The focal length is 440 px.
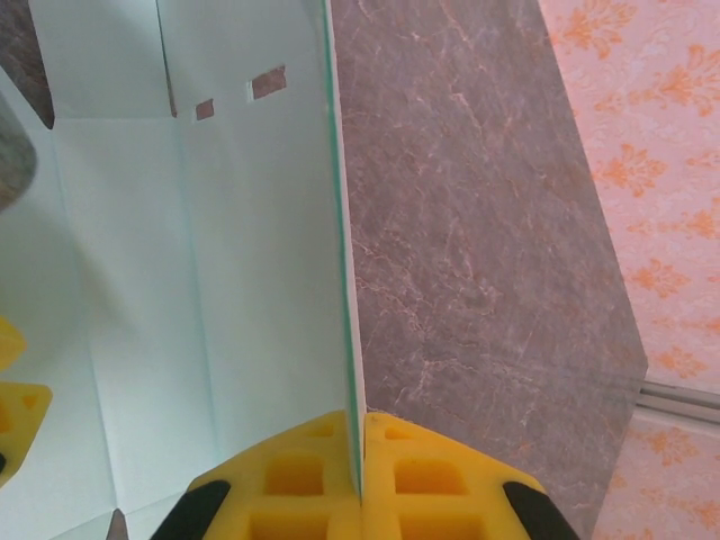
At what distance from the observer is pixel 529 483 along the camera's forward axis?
0.209 ft

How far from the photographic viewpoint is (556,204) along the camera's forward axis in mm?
399

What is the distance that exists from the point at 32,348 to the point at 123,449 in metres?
0.051

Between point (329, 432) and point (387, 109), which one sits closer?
point (329, 432)

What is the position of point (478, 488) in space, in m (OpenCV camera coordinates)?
(0.016, 0.032, 0.062)

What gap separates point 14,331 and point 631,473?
662 millimetres

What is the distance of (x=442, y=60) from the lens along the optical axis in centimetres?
28.8

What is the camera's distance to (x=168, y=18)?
0.558 ft

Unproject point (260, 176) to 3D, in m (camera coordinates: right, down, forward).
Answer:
(-0.033, -0.028, 0.138)

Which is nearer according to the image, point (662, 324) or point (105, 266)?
point (105, 266)

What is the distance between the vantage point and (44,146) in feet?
0.488

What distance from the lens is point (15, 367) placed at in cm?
14.5

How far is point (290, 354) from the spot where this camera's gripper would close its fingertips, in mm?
51

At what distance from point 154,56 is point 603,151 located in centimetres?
41.1

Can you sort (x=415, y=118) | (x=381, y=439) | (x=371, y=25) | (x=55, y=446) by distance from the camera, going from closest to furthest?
(x=381, y=439) < (x=55, y=446) < (x=371, y=25) < (x=415, y=118)

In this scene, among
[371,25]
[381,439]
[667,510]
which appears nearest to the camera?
[381,439]

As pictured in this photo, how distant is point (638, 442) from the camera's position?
580 mm

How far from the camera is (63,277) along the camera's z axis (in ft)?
0.502

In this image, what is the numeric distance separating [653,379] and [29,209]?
70.3 cm

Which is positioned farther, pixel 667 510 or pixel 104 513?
pixel 667 510

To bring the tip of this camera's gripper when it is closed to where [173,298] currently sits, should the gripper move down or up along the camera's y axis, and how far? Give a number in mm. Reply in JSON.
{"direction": "up", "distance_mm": 22}

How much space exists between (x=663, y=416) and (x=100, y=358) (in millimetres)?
673

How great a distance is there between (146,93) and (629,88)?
1.283ft

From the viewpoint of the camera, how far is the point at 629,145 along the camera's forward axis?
1.355 feet

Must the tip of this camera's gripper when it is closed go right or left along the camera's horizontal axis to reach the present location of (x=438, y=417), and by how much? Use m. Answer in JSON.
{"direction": "right", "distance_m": 0.049}

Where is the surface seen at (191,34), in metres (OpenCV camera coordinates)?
(-0.063, -0.085, 0.159)

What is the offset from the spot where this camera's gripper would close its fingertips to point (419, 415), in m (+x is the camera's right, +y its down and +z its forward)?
(0.034, 0.060, 0.187)
